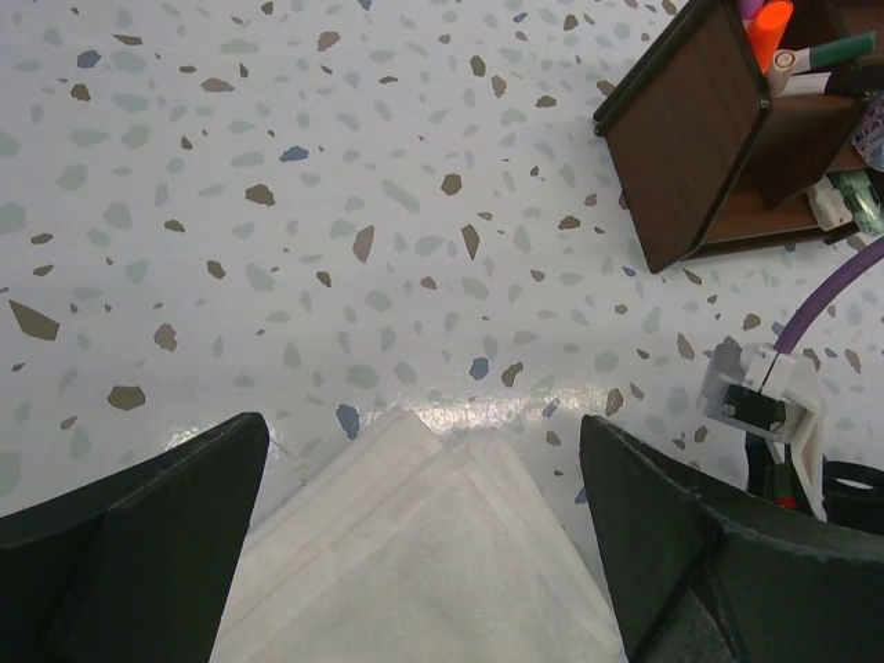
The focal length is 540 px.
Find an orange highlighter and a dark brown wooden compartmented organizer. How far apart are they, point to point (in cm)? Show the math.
Orange highlighter: pixel (765, 31), depth ≈ 28.8 cm
Dark brown wooden compartmented organizer: pixel (716, 159), depth ≈ 32.3 cm
Difference across the image ≈ 5.9 cm
Depth difference = 32.3 − 28.8 = 3.5 cm
Total distance = √(difference across the image² + depth difference²) = √(5.9² + 3.5²) = 6.9 cm
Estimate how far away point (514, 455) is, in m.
0.314
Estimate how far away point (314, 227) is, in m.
0.352
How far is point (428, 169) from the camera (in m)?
0.384
